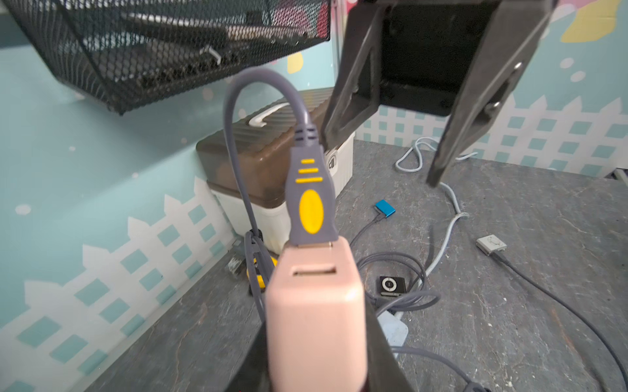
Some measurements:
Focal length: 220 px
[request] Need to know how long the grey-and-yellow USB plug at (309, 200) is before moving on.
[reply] It's about 1.5 inches long.
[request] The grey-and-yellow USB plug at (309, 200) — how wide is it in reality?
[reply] 0.7 inches wide.
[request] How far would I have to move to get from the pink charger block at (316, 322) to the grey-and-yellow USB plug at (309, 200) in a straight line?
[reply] 1.4 inches
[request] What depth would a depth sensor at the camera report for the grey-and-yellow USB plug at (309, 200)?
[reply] It's about 3.0 inches away.
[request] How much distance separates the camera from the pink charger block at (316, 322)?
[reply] Roughly 2.1 inches from the viewpoint.
